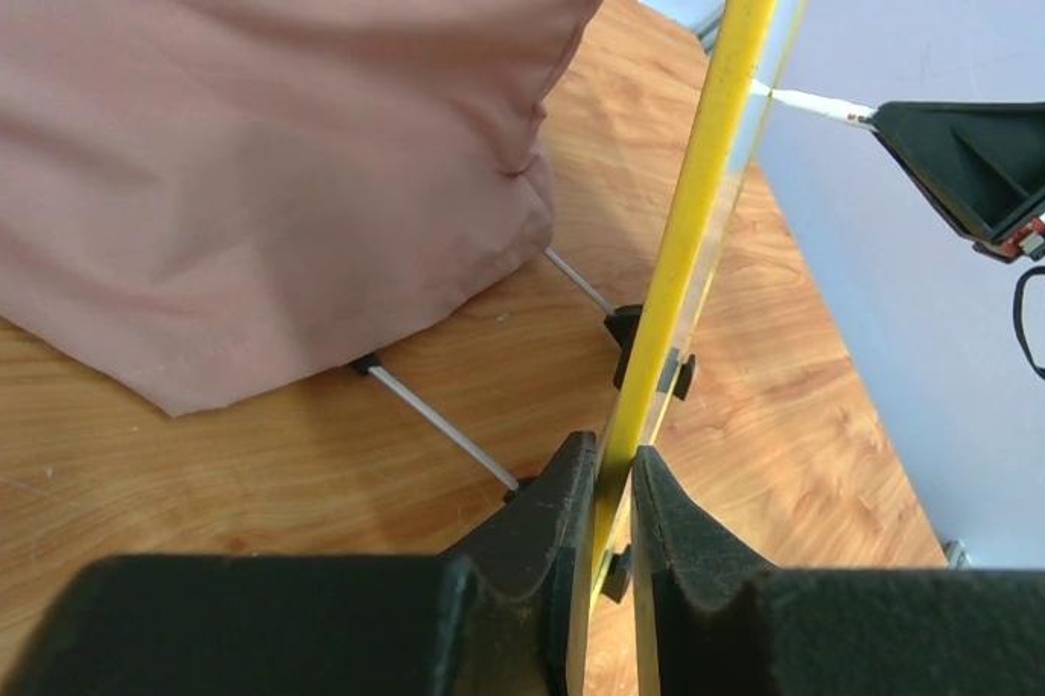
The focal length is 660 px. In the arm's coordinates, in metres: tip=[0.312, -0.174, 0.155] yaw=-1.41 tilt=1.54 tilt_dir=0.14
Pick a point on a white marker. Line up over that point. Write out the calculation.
White marker: pixel (848, 113)
Where the gripper would land: (329, 598)
Error right in the image ≈ 0.110 m
Error up in the image ≈ 0.220 m
Image right, in the arm's axes = (cos(yaw), sin(yaw)) = (cos(-1.41), sin(-1.41)) = (0.160, -0.987)
Image up, in the arm's axes = (-sin(yaw), cos(yaw)) = (0.987, 0.160)
Move = error right · image right + error up · image up = 0.110 · (0.160, -0.987) + 0.220 · (0.987, 0.160) = (0.235, -0.073) m
New position = tip + move = (0.312, -0.174) + (0.235, -0.073) = (0.547, -0.247) m
Distance to move = √(0.235² + (-0.073)²) = 0.246 m
Lined up to begin with (within 0.02 m)? 0.246 ≥ 0.02, so no
